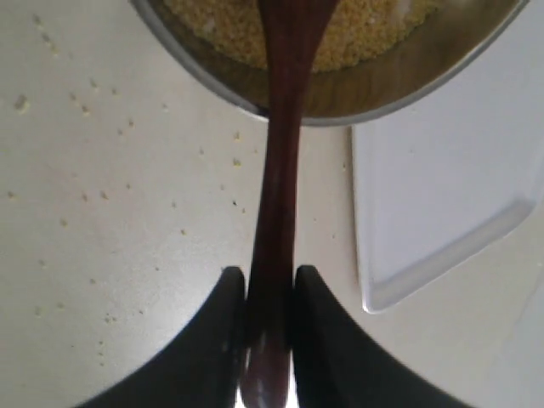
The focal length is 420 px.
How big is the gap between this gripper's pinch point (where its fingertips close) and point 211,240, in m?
0.11

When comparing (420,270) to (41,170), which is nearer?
(41,170)

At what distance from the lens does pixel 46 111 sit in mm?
147

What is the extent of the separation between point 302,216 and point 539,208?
29.8 centimetres

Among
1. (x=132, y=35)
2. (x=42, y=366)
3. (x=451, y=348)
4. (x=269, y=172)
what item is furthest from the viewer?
(x=451, y=348)

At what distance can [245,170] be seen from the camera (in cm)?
20.7

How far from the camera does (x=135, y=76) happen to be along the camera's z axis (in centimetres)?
15.4

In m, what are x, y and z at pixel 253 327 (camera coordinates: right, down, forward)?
(-0.004, 0.035, 0.106)

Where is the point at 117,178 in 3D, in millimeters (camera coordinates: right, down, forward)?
(-64, -3, 176)

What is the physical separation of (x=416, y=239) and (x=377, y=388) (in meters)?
0.29

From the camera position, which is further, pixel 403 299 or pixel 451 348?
pixel 451 348

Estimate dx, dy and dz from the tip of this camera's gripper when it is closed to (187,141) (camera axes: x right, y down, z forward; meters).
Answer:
(-0.035, -0.051, 0.061)

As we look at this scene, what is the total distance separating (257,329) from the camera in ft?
0.35

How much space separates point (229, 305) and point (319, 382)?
0.03 m

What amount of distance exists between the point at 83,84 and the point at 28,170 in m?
0.04

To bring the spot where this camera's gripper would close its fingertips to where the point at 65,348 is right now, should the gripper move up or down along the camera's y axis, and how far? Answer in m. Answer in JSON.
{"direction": "down", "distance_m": 0.052}

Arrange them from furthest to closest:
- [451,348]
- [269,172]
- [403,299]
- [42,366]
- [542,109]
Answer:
[451,348]
[403,299]
[542,109]
[42,366]
[269,172]

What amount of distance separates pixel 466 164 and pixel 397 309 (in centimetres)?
16.3

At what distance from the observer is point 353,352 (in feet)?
0.25

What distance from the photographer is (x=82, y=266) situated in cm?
19.5

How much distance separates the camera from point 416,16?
0.13 meters

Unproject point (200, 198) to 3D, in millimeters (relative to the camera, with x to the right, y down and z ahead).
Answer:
(-34, 6, 204)

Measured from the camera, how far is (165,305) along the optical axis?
0.778 feet

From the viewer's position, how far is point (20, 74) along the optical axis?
13.7 cm

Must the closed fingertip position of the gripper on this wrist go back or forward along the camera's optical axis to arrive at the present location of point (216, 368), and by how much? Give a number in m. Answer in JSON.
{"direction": "back", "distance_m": 0.050}

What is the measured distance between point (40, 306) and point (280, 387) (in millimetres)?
141
